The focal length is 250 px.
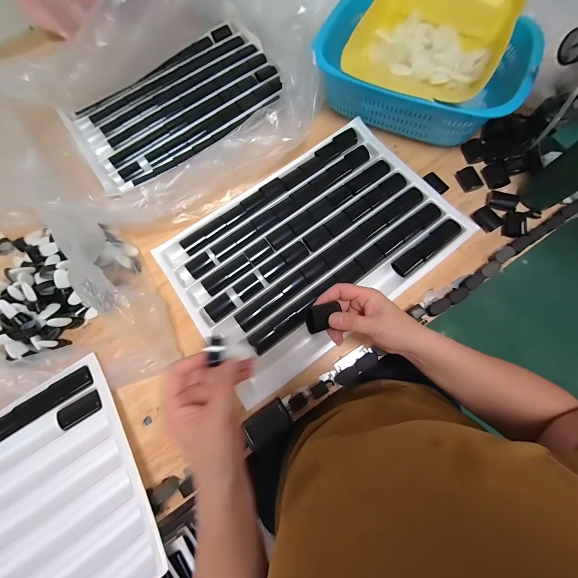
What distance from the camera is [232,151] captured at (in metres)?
0.461

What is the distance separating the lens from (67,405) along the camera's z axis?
0.390 metres

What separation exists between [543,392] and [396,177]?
1.345 feet

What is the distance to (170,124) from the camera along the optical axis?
55.5 cm

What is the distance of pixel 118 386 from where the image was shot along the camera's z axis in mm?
418

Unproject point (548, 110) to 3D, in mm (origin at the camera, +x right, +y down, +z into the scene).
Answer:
(498, -343, 470)

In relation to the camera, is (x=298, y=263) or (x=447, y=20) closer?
(x=298, y=263)

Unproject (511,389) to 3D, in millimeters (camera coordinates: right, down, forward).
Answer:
(258, 116, 284)

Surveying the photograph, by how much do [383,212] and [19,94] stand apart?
2.257 feet

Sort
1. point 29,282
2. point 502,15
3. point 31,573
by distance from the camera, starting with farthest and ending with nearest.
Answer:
point 502,15, point 29,282, point 31,573

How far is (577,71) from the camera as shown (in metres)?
0.391

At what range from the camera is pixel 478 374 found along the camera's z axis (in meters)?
0.294

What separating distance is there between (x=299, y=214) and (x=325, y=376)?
0.980 feet

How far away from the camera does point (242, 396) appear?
0.384m

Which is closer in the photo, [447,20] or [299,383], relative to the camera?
[299,383]

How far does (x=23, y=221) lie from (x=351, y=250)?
591 mm

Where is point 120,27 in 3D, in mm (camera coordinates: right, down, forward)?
(-345, -537, 502)

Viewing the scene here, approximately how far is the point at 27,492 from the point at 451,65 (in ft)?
3.392

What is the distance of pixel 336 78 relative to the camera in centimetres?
46.4

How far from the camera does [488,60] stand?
0.474 metres

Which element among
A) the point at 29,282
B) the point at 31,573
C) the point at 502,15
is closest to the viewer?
the point at 31,573

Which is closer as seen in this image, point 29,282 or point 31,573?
point 31,573

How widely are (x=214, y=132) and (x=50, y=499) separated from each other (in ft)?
2.291
